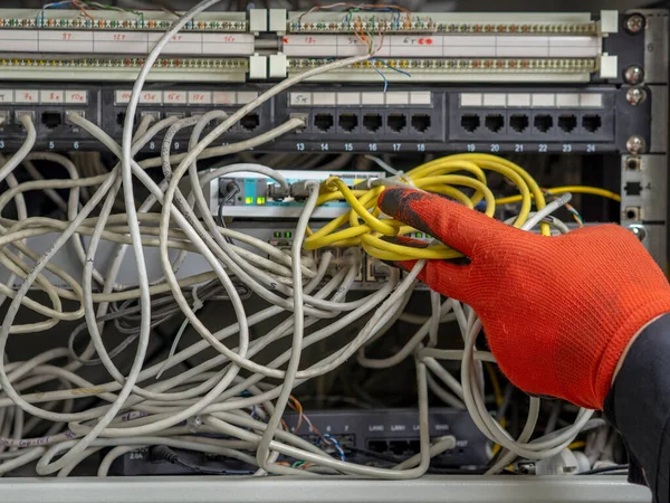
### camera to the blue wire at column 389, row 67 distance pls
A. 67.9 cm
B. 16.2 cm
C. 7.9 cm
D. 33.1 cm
A

